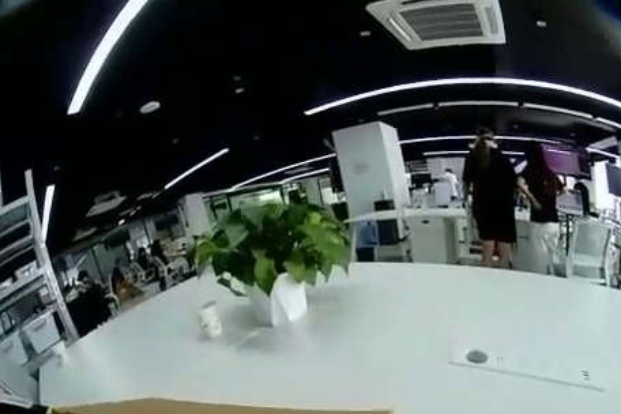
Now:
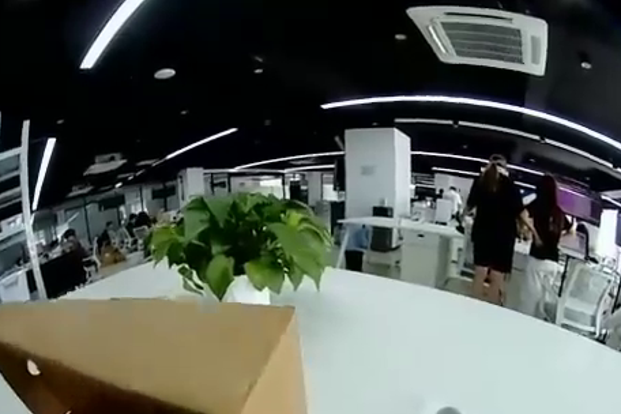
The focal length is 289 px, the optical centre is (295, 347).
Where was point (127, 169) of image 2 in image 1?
[128, 205]
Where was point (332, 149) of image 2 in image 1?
[324, 152]
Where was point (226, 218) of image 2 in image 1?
[262, 225]
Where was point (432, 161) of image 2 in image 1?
[421, 147]
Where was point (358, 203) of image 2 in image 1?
[359, 201]
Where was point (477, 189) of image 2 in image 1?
[470, 167]
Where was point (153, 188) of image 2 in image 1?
[155, 220]
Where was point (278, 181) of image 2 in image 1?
[276, 194]
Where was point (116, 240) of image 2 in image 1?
[129, 275]
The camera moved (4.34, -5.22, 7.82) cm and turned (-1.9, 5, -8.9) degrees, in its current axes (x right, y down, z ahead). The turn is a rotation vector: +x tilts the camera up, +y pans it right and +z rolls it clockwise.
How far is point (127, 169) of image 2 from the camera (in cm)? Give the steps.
Same point in image 1: (128, 205)
Lens distortion: too large to triangulate
Depth ≈ 452.6 cm
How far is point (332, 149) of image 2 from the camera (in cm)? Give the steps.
Same point in image 1: (324, 152)
Lens distortion: too large to triangulate
Depth ≈ 487.0 cm
